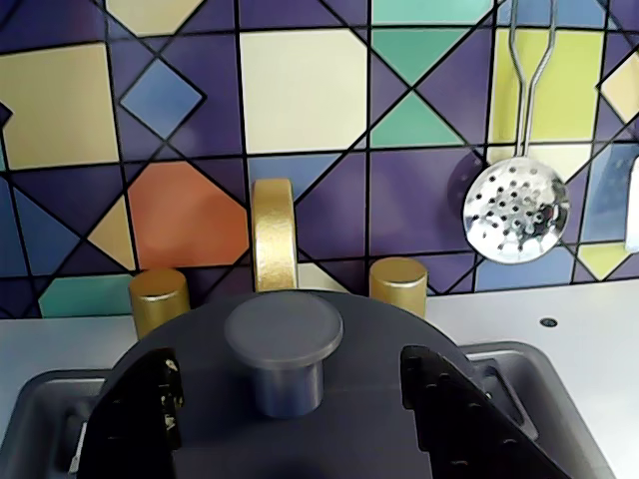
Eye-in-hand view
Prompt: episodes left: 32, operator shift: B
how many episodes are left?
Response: There are 32 episodes left.

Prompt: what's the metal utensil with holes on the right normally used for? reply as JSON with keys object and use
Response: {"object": "slotted skimmer", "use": "lifting food out of liquid and draining it"}

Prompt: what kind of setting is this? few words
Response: toy kitchen sink area

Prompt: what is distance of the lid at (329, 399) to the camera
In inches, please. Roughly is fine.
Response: Its depth is about 6 in.

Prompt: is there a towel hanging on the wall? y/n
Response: no, no towel there

